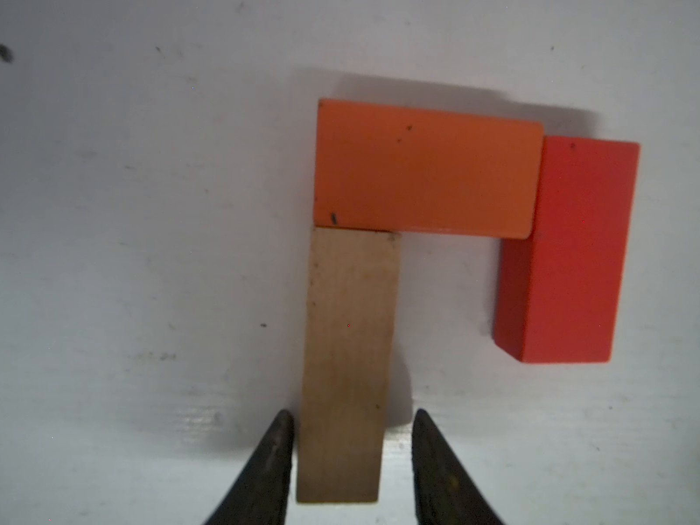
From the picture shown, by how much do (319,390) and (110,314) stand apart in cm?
6.5

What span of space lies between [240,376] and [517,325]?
0.09 meters

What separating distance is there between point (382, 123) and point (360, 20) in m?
0.03

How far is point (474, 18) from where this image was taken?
83mm

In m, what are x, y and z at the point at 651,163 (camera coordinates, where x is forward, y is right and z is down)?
(0.094, 0.097, -0.030)

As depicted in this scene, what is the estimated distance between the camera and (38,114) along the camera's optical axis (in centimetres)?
7.8

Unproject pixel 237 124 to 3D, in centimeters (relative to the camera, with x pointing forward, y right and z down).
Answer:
(8.2, -3.2, -3.7)

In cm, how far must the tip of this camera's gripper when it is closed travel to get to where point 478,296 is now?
5.6

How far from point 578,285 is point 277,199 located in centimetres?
8.9

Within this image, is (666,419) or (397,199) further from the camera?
(666,419)

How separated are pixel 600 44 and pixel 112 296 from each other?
0.16m

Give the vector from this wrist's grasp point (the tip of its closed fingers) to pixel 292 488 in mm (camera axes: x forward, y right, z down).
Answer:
(4, -20, 22)

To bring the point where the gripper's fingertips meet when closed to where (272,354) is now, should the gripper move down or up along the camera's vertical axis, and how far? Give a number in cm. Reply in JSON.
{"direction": "up", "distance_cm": 2.1}

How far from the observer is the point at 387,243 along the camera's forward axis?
7.8 cm

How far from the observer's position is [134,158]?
0.08m

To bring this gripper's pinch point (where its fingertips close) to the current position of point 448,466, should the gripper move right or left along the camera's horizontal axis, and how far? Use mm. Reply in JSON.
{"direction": "right", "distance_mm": 23}

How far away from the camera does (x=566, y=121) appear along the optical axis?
0.09 metres

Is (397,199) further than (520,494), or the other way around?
(520,494)

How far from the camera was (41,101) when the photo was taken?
77mm

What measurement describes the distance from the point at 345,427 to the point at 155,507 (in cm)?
7.0

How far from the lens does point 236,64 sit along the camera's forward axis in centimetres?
8.0

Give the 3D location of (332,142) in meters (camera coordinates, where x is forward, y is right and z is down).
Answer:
(0.071, -0.004, -0.027)

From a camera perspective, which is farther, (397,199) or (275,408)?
(275,408)

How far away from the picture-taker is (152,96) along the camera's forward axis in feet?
0.26

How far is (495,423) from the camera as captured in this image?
4.10 inches
